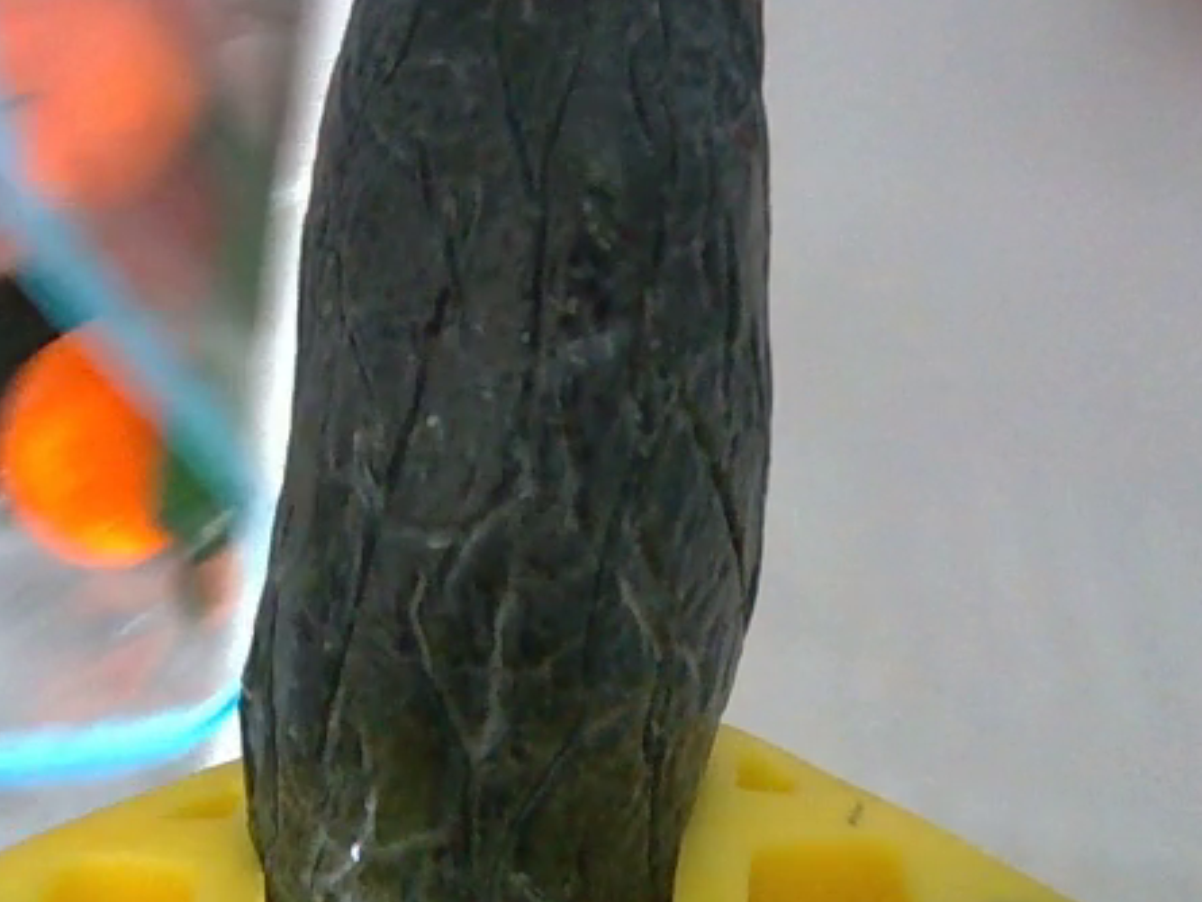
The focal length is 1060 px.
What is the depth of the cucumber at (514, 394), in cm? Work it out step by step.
Physical size ≈ 2.8 cm
Edge pixels: (299, 366), (767, 429)
Size in pixels = √((767 - 299)² + (429 - 366)²) = 472 px
Distance = focal length × physical size / size in pixels = 1060 × 2.8 / 472 = 6.3 cm
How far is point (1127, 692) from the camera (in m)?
0.234
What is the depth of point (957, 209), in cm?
25.0
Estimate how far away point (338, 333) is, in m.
0.061
